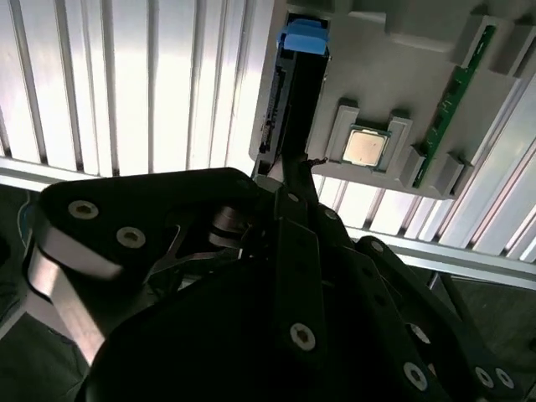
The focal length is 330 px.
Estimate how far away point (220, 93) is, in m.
0.301
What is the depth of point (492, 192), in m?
0.324
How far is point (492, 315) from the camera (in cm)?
133.5
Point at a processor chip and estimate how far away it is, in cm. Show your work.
Pixel: (365, 146)
Endpoints: (360, 165), (371, 129)
Size in the image = √((371 - 360)² + (165 - 129)²) = 38 px
Real size ≈ 3.3 cm
Distance from the camera = focal length · real size / size in the image = 330 · 3.3 / 38 = 28.7 cm
